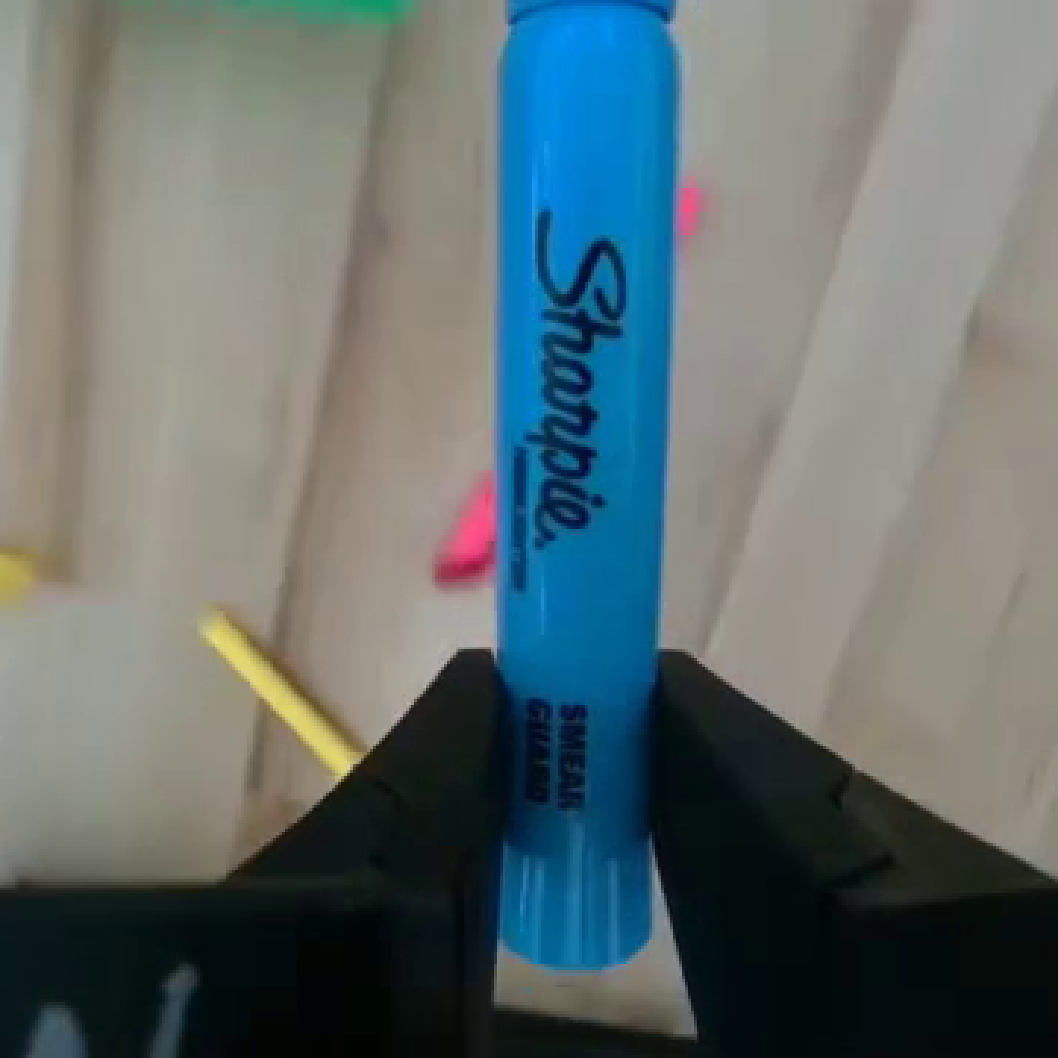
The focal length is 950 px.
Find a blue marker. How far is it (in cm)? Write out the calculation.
Position in the image: (580, 442)
Opposite edges: (498, 483), (665, 485)
Span in the image = sqrt((665 - 498)**2 + (485 - 483)**2) = 167 px
Actual span ~ 1.6 cm
Depth = focal length * actual span / span in the image = 950 * 1.6 / 167 = 9.1 cm
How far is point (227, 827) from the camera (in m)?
0.33
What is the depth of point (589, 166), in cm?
8.4
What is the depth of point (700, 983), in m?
0.08
